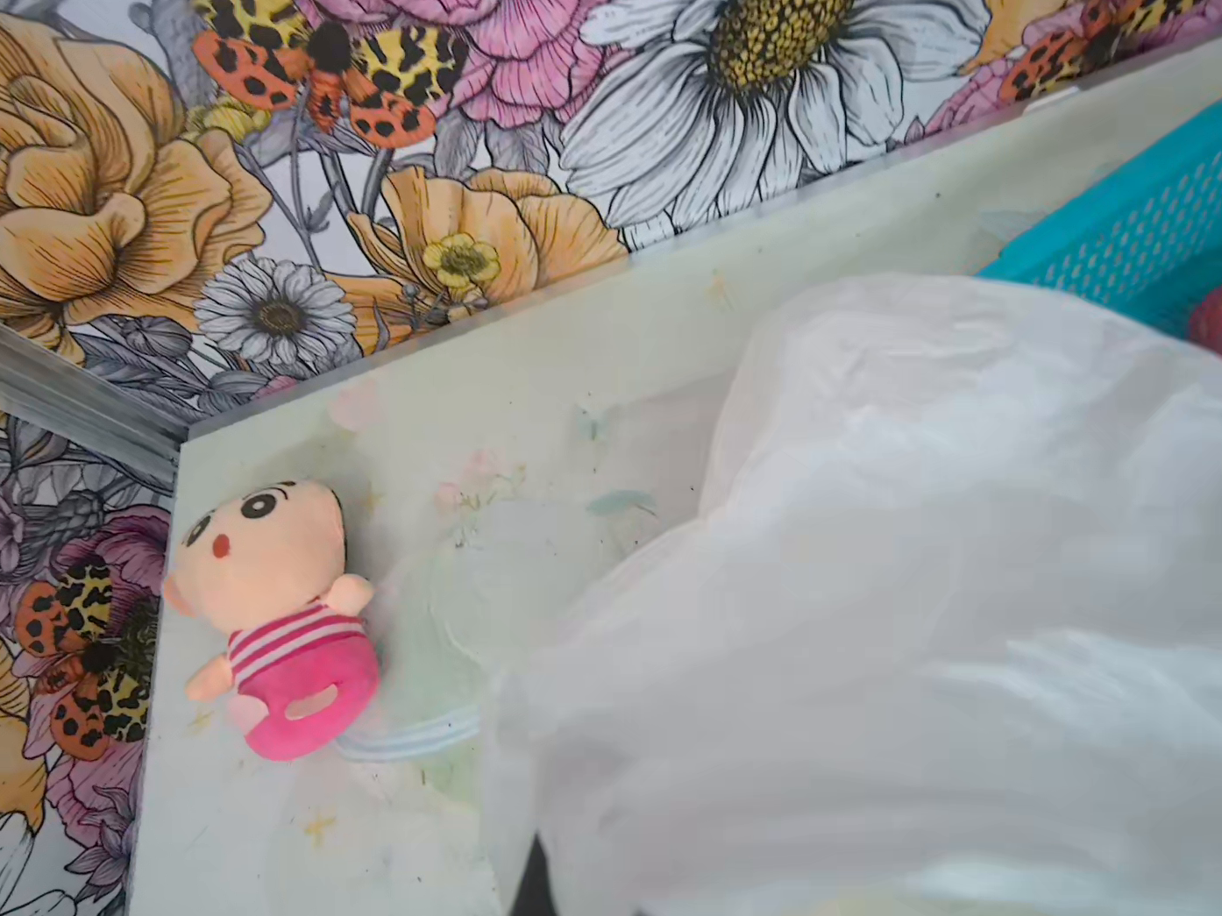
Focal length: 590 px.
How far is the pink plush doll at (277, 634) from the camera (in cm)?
36.7
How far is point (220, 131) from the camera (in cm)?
38.0
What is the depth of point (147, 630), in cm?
53.4
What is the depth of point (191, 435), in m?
0.592
